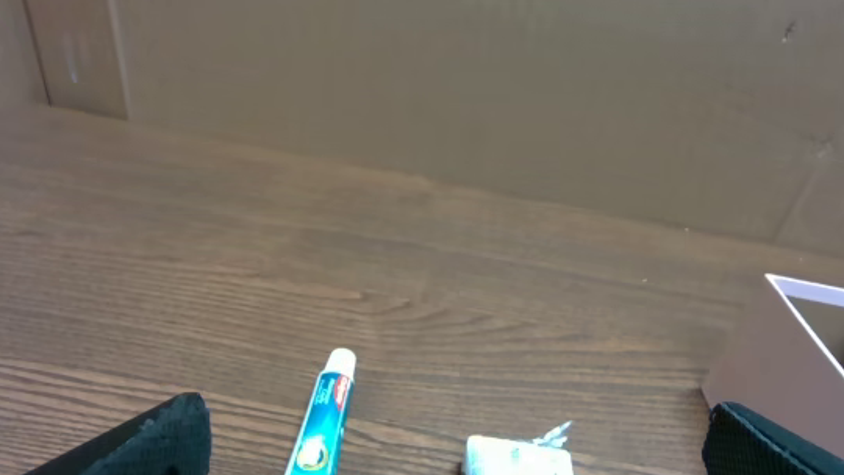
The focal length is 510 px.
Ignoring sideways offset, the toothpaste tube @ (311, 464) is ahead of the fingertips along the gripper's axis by 4.1 inches.
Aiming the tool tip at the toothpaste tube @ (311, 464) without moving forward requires 2.9 inches to the left and 5.4 inches down.
